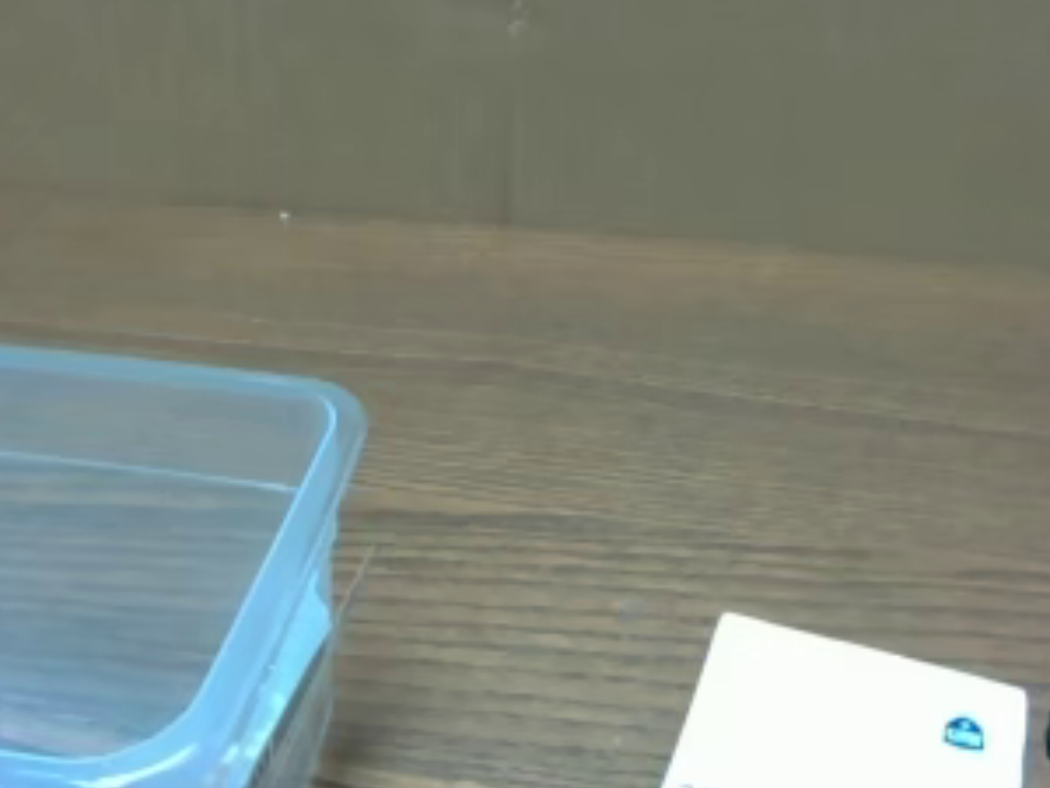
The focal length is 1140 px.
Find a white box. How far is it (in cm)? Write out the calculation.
Position in the image: (841, 775)
Endpoints: (672, 759), (1021, 781)
Size in the image = sqrt((1021 - 672)^2 + (781 - 759)^2) = 350 px
Physical size ≈ 8.1 cm
Depth = focal length * physical size / size in the image = 1140 * 8.1 / 350 = 26.4 cm
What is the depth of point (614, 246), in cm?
62.5
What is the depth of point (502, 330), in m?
0.536
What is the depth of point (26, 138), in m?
0.674
